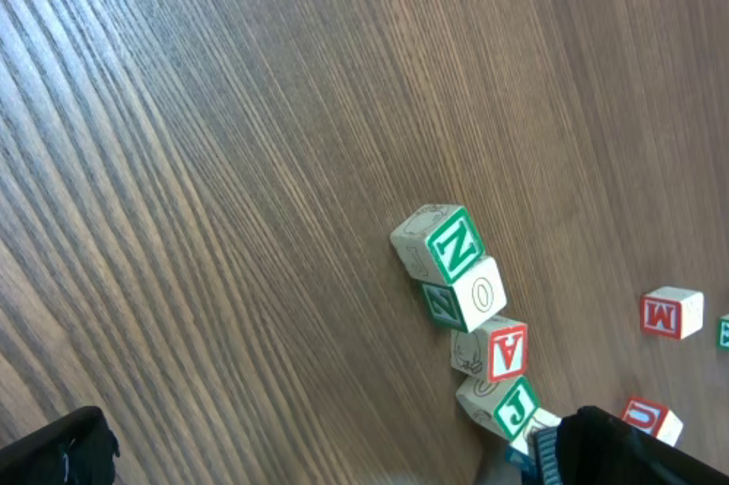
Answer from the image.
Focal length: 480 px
If you covered the left half of this photo with your hand, would most of the red-faced cube @ (490, 349) still be visible?
Answer:
yes
In a depth map coloured red for near and blue for far, would the white cube @ (671, 306) be redder than the green-faced cube @ (437, 243)?
Answer:
no
Would a rightward swipe starting at the green-faced cube @ (437, 243), as seen by the camera, head toward the white cube @ (671, 306)?
Answer:
yes
Sorting objects by depth in ascending order, with depth measured from the camera, which comes first, the white cube @ (671, 306) or the green-faced cube @ (437, 243)?
Answer:
the green-faced cube
If the red-faced cube @ (490, 349) were shoved to the left across the picture, would it head toward the middle or the edge?
Answer:
the middle
